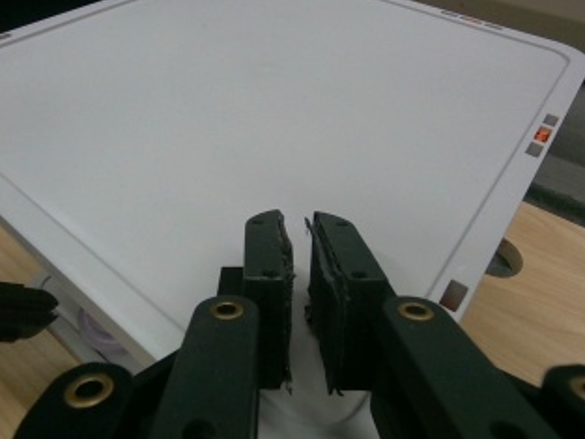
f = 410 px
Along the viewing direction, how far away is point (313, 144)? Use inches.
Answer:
6.1 in or so.
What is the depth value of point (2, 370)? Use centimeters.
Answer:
Point (2, 370) sits about 24.5 cm away.
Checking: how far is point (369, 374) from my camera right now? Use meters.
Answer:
About 0.075 m.
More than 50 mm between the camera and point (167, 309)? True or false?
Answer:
true
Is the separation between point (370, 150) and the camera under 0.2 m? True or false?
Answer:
true
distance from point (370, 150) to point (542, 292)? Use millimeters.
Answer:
Best guess: 255 mm.
